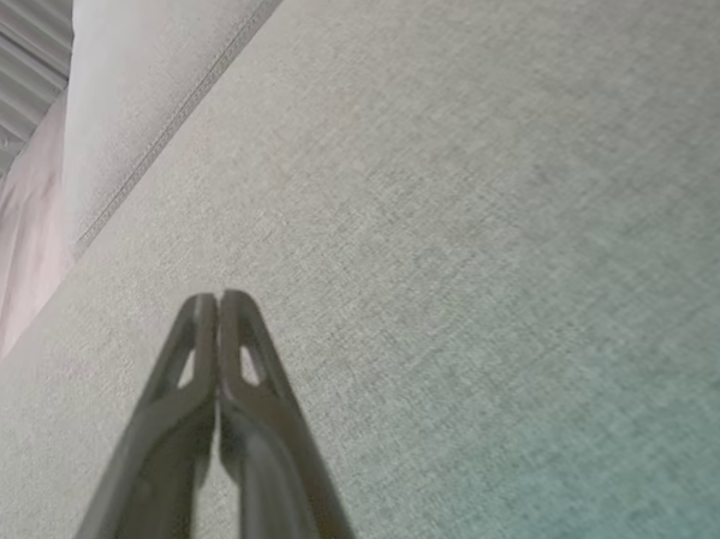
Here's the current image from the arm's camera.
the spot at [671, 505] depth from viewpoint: 0.124 m
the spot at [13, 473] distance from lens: 0.284 m
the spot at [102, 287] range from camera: 0.322 m
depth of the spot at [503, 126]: 0.185 m
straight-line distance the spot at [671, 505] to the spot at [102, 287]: 0.285 m
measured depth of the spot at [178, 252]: 0.274 m
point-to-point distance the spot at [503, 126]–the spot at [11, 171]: 3.822 m
